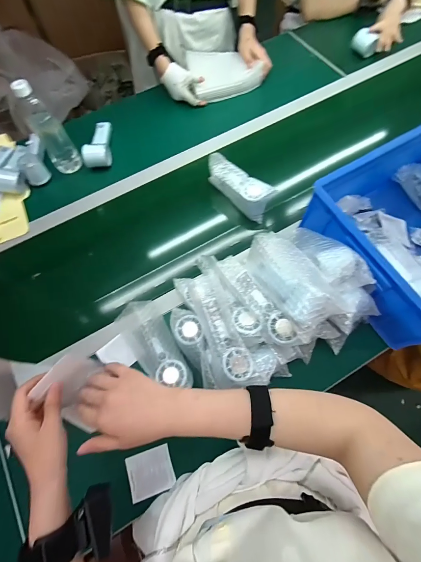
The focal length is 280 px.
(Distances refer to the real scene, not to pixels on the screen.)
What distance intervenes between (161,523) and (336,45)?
1.339 m

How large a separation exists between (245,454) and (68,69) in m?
1.662

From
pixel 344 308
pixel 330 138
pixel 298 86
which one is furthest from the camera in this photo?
pixel 330 138

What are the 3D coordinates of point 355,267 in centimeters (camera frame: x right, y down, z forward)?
(24.6, -2.3, 47.4)

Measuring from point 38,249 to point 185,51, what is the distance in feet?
2.406

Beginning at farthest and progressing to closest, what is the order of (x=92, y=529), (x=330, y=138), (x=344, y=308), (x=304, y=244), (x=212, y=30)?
(x=330, y=138) > (x=212, y=30) > (x=304, y=244) > (x=344, y=308) > (x=92, y=529)

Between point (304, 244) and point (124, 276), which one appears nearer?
point (304, 244)

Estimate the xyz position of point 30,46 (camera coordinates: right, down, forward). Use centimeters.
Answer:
(-78.4, -101.8, 121.6)

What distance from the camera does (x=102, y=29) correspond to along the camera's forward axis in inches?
59.63

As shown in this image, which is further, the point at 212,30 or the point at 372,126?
the point at 372,126

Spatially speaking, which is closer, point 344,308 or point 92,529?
point 92,529

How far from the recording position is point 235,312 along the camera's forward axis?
50.5cm

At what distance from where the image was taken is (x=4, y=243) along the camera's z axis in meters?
0.689

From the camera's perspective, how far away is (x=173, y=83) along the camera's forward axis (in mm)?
808

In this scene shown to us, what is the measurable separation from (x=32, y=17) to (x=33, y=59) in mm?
295

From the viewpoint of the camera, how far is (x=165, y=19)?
0.780 m

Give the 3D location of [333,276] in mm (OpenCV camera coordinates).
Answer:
(197, -7, 449)

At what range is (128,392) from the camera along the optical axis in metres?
0.318

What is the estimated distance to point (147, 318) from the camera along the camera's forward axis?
1.878ft

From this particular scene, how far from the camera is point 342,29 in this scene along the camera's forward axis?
0.952m

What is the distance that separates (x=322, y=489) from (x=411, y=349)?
815 millimetres

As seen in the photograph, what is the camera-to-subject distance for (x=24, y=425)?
31.4 cm

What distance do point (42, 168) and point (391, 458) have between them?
2.968 feet
